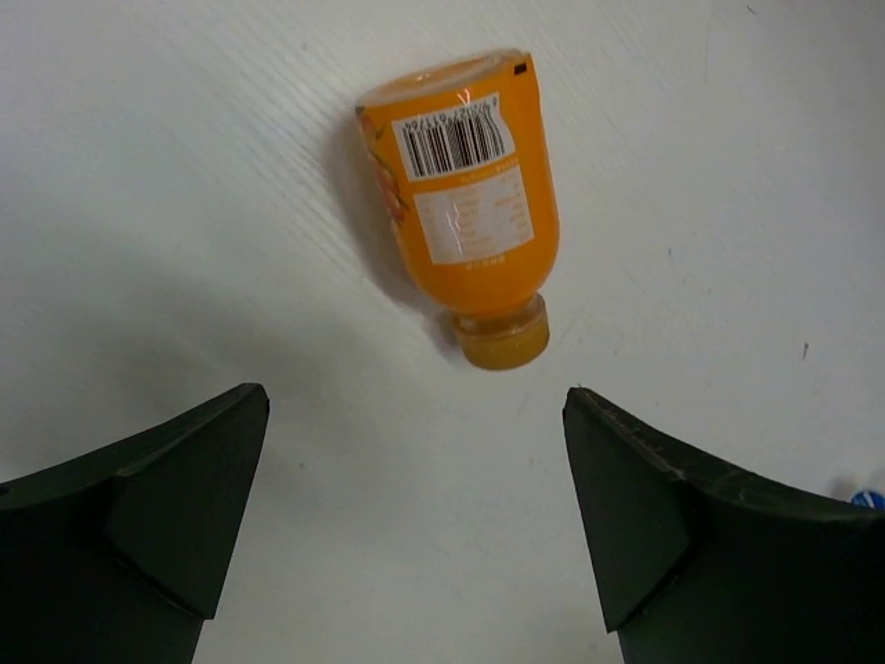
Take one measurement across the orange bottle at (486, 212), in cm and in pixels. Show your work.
True size ≈ 5.8 cm
Edges: (397, 237), (554, 195)
Size in the image = sqrt((554 - 397)^2 + (237 - 195)^2) = 163 px
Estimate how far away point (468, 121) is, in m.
0.166
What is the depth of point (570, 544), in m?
0.297
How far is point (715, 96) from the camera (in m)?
0.276
